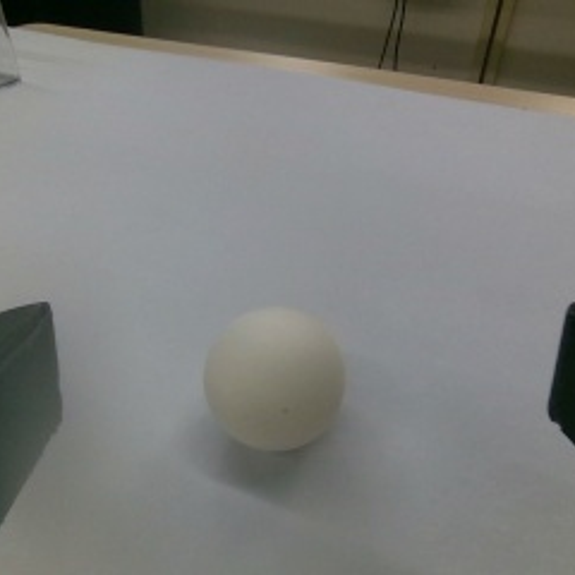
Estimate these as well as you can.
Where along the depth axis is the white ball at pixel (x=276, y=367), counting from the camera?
Close to 5.3 in.
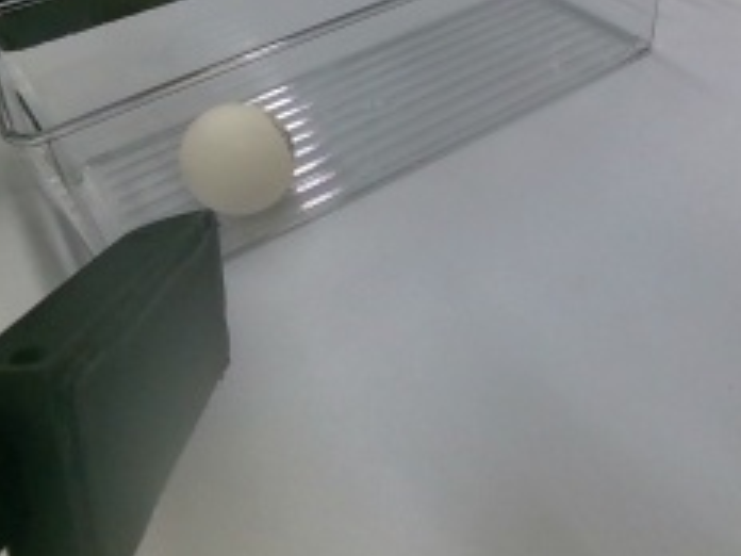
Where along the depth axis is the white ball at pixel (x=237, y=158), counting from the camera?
Close to 9.0 in.
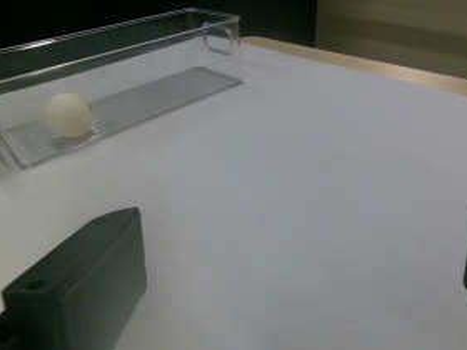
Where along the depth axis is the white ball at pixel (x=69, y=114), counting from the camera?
Close to 12.3 in.
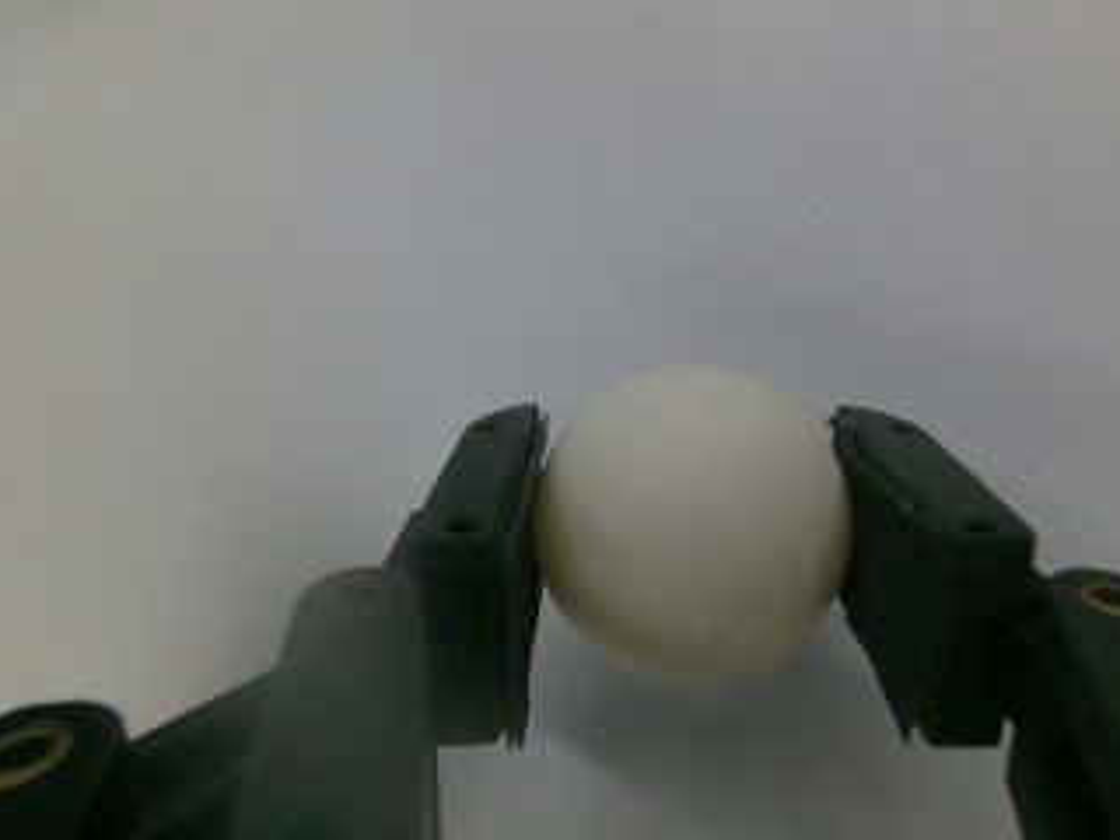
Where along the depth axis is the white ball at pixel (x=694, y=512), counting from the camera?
Close to 3.0 in.
